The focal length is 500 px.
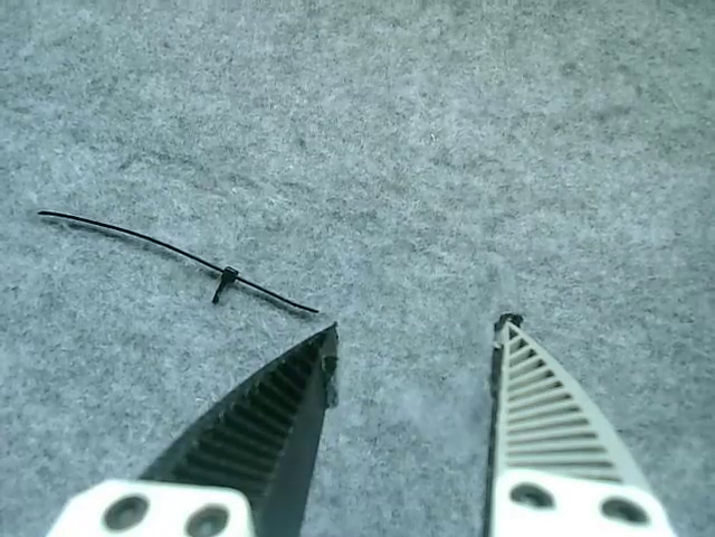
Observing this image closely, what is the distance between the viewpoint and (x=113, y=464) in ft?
0.553

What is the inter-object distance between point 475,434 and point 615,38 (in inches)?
6.58

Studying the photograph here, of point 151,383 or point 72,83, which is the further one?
point 72,83

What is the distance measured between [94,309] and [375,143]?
0.394ft

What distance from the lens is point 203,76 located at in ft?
0.668

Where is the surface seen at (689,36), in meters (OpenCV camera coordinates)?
(0.137, -0.095, 0.207)

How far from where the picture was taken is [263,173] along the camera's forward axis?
193 mm

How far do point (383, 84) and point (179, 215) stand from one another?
95 millimetres

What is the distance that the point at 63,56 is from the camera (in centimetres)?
20.7

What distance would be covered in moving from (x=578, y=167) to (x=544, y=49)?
0.052m

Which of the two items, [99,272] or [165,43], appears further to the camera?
[165,43]

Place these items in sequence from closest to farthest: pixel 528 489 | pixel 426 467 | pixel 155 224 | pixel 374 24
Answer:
pixel 528 489, pixel 426 467, pixel 155 224, pixel 374 24

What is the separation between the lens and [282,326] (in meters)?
0.179

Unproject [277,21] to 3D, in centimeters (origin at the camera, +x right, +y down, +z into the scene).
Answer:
(-3.3, -10.1, 21.0)

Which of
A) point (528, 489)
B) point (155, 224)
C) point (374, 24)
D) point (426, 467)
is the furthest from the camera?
point (374, 24)

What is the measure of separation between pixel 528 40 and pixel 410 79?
0.169 ft

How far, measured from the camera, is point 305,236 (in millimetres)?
187

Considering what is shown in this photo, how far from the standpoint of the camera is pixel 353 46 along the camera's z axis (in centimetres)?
20.6

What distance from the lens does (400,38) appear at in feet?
0.679

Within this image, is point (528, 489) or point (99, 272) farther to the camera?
point (99, 272)

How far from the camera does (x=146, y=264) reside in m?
0.185

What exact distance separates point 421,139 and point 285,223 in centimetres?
6.2

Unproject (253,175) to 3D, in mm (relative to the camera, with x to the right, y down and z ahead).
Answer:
(-40, -35, 193)
